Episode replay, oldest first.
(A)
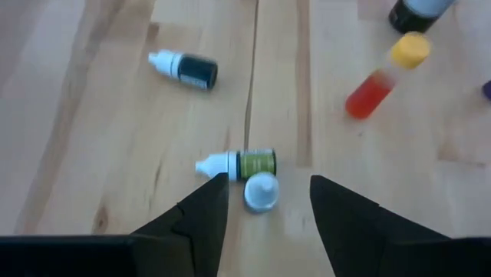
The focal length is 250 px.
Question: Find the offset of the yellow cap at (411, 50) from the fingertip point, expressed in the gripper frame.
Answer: 71mm to the right, 56mm up and 34mm forward to get there.

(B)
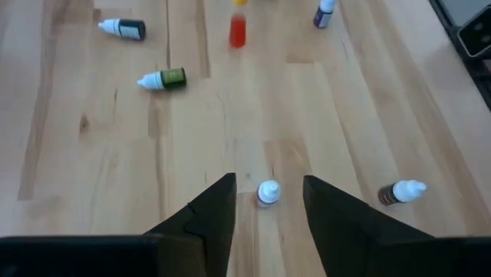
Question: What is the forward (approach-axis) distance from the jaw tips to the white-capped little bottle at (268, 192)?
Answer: Roughly 76mm.

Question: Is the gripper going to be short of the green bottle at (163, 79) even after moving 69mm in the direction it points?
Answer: Yes

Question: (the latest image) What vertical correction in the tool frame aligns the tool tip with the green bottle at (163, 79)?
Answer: You need 29mm up.

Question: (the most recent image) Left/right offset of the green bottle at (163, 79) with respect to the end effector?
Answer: Best guess: 95mm to the left.

